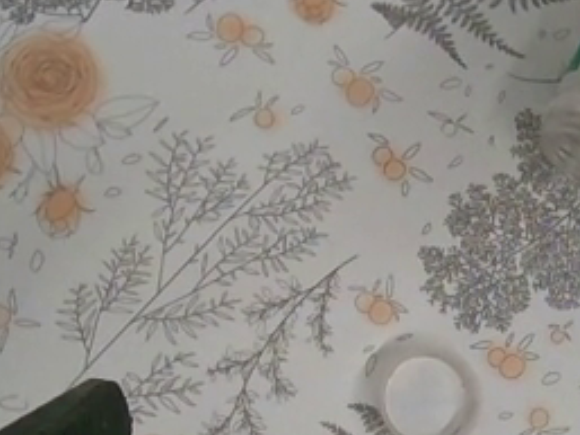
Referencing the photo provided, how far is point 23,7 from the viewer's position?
0.377m

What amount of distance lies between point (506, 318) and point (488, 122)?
87mm

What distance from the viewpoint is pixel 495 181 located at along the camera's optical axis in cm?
38.1

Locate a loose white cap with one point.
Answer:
(423,386)

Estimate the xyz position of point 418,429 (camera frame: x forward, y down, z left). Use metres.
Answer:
(0.350, 0.086, -0.052)

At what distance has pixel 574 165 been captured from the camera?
1.199 feet

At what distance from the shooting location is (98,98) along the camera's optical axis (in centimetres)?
37.1

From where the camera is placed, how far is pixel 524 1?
1.329ft

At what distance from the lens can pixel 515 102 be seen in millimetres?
392

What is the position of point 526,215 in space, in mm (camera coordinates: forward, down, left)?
(379, -1, -103)

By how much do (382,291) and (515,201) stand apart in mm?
72

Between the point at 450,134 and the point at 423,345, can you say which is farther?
the point at 450,134

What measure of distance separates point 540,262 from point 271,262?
116 mm

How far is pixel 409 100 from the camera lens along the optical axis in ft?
1.267

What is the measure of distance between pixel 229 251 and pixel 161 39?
95mm

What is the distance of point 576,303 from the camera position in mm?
372

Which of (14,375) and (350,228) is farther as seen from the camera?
(350,228)
